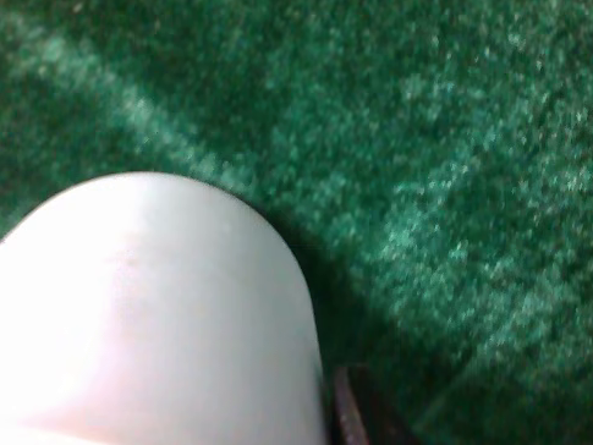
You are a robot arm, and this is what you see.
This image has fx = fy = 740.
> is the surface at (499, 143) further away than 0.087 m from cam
Yes
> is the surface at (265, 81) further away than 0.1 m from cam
Yes
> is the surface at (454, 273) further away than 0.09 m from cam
Yes
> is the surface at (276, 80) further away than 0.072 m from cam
Yes
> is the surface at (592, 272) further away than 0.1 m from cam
Yes
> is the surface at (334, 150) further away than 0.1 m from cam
Yes
